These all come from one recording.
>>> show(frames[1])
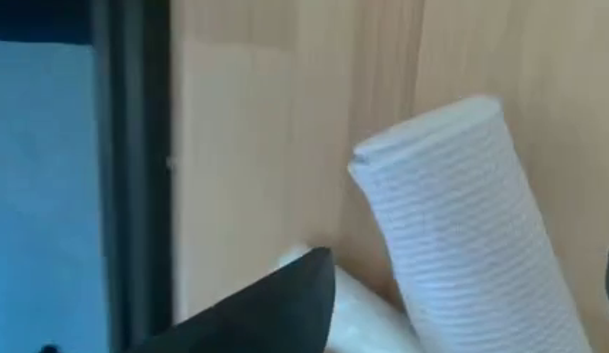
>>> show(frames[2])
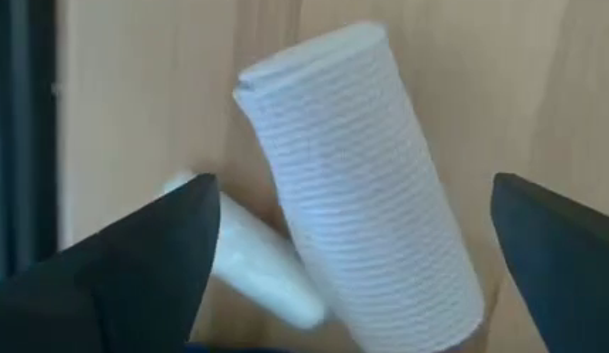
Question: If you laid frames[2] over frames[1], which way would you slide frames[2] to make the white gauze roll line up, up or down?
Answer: Down

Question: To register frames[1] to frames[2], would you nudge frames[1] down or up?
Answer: Up

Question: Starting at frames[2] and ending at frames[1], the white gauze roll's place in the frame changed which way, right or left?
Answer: Right

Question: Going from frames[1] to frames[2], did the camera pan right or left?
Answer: Right

